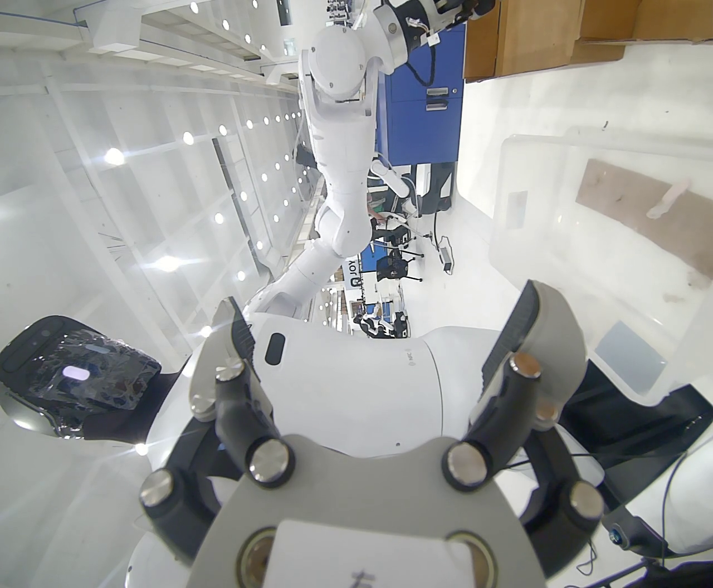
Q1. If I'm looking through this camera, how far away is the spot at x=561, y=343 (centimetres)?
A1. 7.9

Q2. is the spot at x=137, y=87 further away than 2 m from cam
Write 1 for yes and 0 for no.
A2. 1

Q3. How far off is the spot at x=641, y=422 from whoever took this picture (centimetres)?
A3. 59.2

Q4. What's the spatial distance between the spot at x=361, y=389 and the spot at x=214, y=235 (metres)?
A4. 5.445

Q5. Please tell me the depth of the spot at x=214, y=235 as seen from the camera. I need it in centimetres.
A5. 494.0

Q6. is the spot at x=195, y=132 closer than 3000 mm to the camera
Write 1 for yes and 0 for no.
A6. 0

